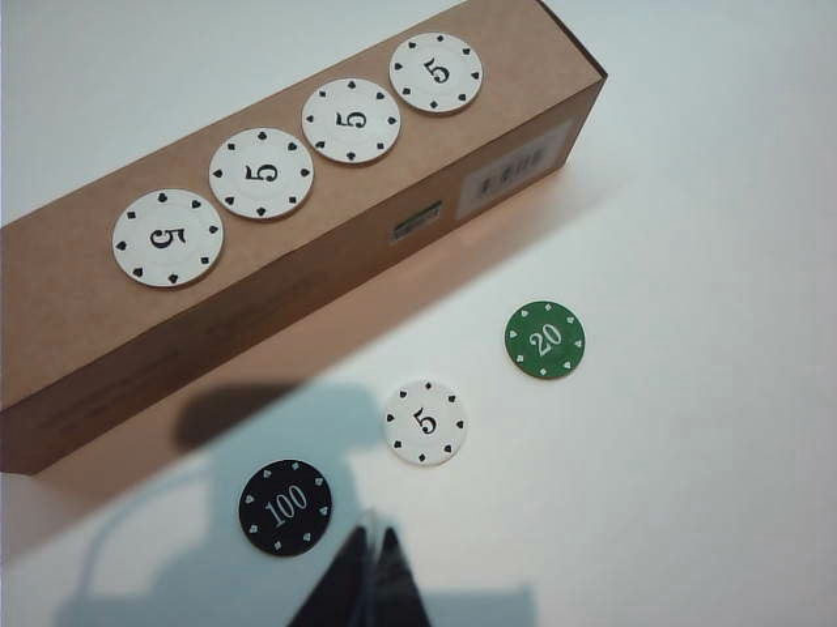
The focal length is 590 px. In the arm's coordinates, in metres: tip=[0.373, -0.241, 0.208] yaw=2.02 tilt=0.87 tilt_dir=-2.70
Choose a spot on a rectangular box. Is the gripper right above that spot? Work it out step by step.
Rectangular box: pixel (263, 222)
Where the gripper would land: (397, 547)
Offset right in the picture ≈ -0.054 m
Offset up in the picture ≈ 0.113 m
Picture right, in the arm's axes = (cos(yaw), sin(yaw)) = (cos(2.02), sin(2.02)) = (-0.434, 0.901)
Picture up, in the arm's axes = (-sin(yaw), cos(yaw)) = (-0.901, -0.434)
Move = offset right * picture right + offset up * picture up = -0.054 * (-0.434, 0.901) + 0.113 * (-0.901, -0.434) = (-0.078, -0.098) m
Target = tip + move = (0.373, -0.241) + (-0.078, -0.098) = (0.295, -0.339) m
Distance to move = sqrt((-0.078)^2 + (-0.098)^2) = 0.125 m
Lined up (within 0.02 m)? 0.125 >= 0.02, so no
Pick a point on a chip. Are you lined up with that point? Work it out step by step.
Chip: pixel (546, 340)
Where the gripper would land: (397, 547)
Offset right in the picture ≈ 0.067 m
Offset up in the picture ≈ 0.094 m
Picture right, in the arm's axes = (cos(yaw), sin(yaw)) = (cos(2.02), sin(2.02)) = (-0.434, 0.901)
Picture up, in the arm's axes = (-sin(yaw), cos(yaw)) = (-0.901, -0.434)
Move = offset right * picture right + offset up * picture up = 0.067 * (-0.434, 0.901) + 0.094 * (-0.901, -0.434) = (-0.114, 0.020) m
Target = tip + move = (0.373, -0.241) + (-0.114, 0.020) = (0.259, -0.221) m
Distance to move = sqrt((-0.114)^2 + 0.020^2) = 0.116 m
Lined up (within 0.02 m)? 0.116 >= 0.02, so no
